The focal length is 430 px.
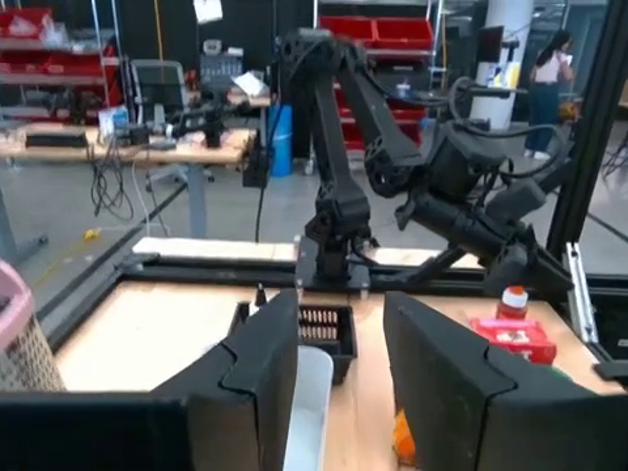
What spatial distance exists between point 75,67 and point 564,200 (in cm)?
480.2

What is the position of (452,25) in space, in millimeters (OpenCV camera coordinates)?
(1344, -2048, 4161)

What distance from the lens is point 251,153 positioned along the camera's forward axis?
208.5 cm

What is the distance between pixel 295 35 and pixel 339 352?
458 millimetres

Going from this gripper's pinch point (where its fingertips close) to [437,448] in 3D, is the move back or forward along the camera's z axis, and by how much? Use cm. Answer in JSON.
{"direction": "back", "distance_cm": 3.5}

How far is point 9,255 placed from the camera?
251.5 centimetres

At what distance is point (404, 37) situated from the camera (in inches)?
163.93

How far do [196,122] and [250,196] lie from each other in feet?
5.510

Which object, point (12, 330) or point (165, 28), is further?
point (165, 28)

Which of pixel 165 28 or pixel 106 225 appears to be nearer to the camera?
pixel 106 225

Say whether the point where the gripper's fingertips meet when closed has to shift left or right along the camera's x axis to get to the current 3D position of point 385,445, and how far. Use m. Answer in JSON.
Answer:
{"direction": "right", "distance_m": 0.066}

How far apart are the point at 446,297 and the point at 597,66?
0.395m

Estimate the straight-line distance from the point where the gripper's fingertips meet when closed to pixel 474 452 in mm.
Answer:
51

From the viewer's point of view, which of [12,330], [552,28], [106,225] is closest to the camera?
[12,330]

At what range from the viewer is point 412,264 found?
0.822m

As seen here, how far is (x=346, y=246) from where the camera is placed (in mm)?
700

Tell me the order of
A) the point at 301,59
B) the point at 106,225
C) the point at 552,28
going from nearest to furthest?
1. the point at 301,59
2. the point at 106,225
3. the point at 552,28

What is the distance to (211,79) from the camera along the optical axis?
4.078 metres

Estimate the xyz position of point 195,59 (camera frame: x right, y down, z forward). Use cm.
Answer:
(-120.8, -179.1, 429.0)

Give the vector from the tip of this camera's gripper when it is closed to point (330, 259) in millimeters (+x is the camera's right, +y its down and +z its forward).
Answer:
(19, 20, 585)

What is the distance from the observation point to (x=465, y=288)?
0.715 meters

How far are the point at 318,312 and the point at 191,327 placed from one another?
188 mm

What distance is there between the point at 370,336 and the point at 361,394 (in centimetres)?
11.6

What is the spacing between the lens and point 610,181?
4666 mm

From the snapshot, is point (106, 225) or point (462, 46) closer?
point (106, 225)

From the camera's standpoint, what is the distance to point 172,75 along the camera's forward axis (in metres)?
3.505

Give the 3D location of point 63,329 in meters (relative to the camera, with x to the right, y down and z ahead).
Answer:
(-0.345, 0.129, 0.570)
